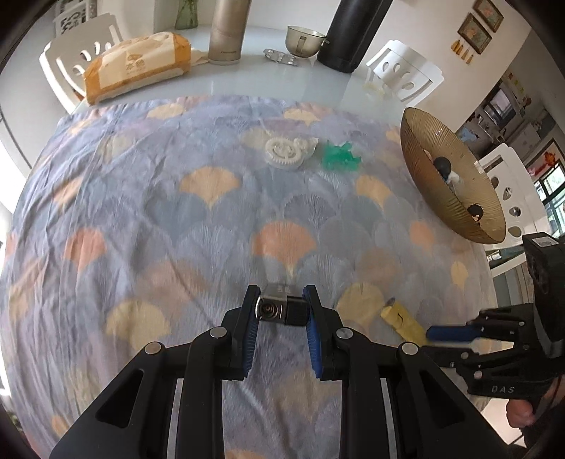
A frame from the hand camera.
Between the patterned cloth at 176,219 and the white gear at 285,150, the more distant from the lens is the white gear.
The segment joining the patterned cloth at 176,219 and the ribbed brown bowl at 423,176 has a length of twenty-eight centimetres.
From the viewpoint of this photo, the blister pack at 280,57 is thirty-nine centimetres away.
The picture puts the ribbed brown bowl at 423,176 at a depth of twenty-two centimetres.
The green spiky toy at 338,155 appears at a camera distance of twenty-four centimetres.
